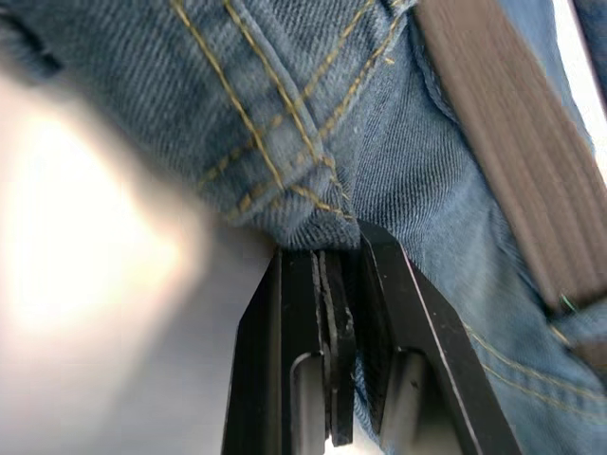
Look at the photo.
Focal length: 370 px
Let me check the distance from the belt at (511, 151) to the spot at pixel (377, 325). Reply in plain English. The actual distance between the belt at (511, 151) and the spot at pixel (377, 325) is close to 3.7 inches.
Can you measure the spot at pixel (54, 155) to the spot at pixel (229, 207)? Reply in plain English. A string stretched from the spot at pixel (54, 155) to the spot at pixel (229, 207) would measure 1.3 inches.
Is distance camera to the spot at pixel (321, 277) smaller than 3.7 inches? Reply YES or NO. YES
